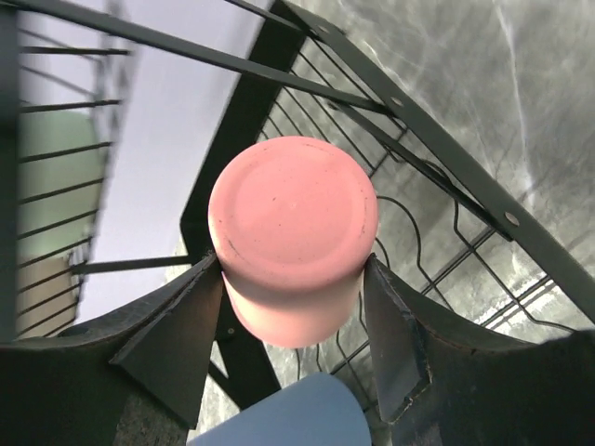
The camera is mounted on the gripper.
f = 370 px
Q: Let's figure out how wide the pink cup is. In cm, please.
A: 6.1
